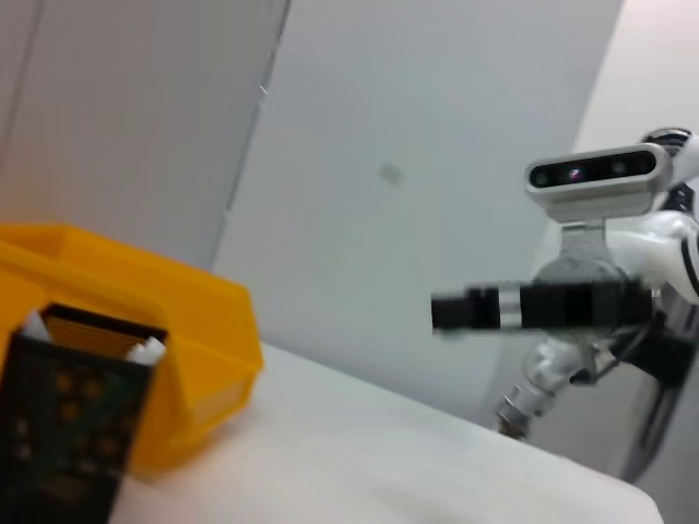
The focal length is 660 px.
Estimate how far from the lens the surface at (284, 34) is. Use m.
Its depth is about 0.867 m.

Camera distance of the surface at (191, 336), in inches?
The camera is 22.7 in from the surface at (191, 336).

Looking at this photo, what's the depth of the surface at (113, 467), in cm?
About 35.5 cm from the camera.

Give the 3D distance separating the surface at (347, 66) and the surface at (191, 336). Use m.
0.444 m or so.

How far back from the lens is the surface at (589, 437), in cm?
Maybe 231.3 cm.

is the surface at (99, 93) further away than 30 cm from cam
Yes

